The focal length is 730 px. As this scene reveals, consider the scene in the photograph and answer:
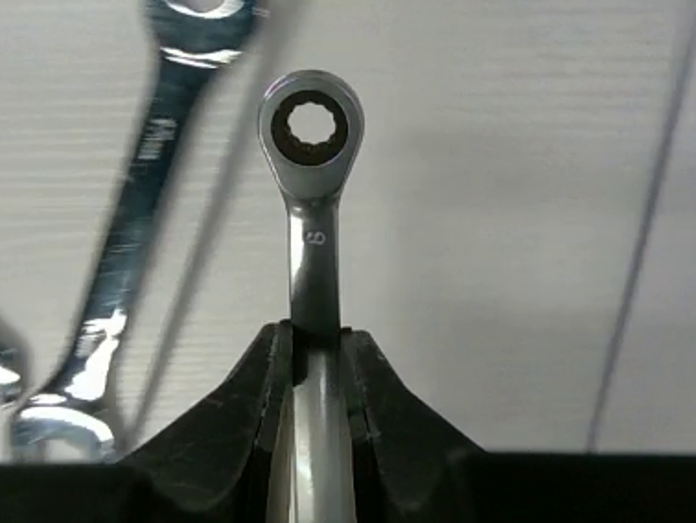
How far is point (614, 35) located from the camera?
0.192 metres

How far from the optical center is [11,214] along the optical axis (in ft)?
0.723

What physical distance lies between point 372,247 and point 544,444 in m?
0.081

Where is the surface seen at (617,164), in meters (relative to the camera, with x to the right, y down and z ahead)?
(0.074, -0.027, 0.201)

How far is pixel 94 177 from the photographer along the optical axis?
21.5 centimetres

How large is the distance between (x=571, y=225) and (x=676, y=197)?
29 mm

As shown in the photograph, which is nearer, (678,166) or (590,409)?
(678,166)

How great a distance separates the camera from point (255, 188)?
0.212 meters

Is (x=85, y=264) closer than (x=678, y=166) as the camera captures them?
No

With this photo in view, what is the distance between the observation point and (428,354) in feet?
0.724

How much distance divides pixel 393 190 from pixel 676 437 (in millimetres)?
113

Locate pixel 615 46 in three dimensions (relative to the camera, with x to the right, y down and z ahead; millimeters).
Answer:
(71, -57, 193)

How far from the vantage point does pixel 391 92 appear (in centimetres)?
20.1

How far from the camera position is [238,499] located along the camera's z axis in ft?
0.219

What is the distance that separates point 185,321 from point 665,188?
14.5 centimetres

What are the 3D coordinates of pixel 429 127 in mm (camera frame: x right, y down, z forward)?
(23, -37, 203)

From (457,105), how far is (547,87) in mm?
24

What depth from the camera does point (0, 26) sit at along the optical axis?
0.205 metres

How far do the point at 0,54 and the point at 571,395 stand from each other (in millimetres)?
197

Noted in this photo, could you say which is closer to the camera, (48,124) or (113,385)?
(48,124)

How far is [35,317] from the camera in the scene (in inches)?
9.01
